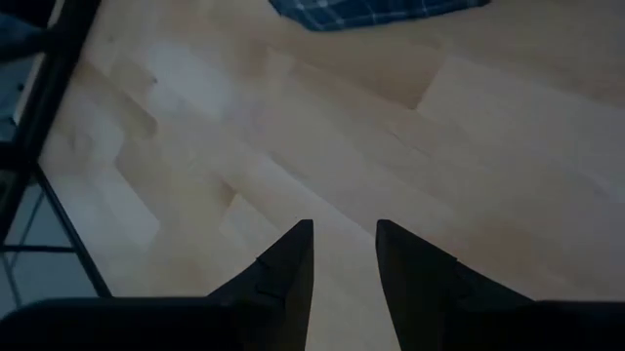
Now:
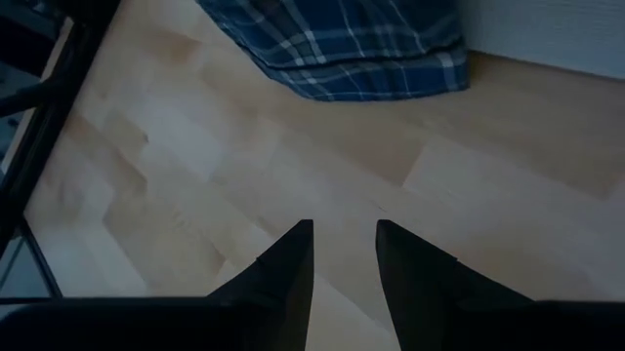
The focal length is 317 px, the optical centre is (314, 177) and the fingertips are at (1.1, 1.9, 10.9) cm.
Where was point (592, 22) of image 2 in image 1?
out of view
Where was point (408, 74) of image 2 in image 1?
out of view
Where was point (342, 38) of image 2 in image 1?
out of view
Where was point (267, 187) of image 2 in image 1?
[278, 122]
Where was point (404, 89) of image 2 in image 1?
[420, 5]
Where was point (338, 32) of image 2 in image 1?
out of view
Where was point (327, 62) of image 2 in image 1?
out of view
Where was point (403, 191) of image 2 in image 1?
[418, 117]
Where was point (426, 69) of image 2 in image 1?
out of view
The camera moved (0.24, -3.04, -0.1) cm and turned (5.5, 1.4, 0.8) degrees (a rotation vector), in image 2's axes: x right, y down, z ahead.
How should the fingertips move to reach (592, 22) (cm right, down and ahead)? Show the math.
In image 1: out of view, so can't triangulate
Estimated depth ≈ 16.7 cm
Right of the camera ≈ 14.8 cm
Down from the camera ≈ -8.2 cm
From the fingertips = (right, down, depth) - fingertips = (14.8, -8.2, 16.7) - (1.1, 1.9, 10.9) = (13.7, -10.1, 5.8) cm
Would the fingertips close on that exact spot? no
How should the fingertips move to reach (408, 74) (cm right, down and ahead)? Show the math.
In image 1: out of view, so can't triangulate
Estimated depth ≈ 20.8 cm
Right of the camera = (x - centre x) × depth / focal length = (408 - 314) × 20.8 / 317 = 6.2 cm
Down from the camera = (y - centre y) × depth / focal length = (74 - 177) × 20.8 / 317 = -6.8 cm
From the fingertips = (right, down, depth) - fingertips = (6.2, -6.8, 20.8) - (1.1, 1.9, 10.9) = (5.1, -8.7, 9.9) cm
Would the fingertips close on that exact spot? no
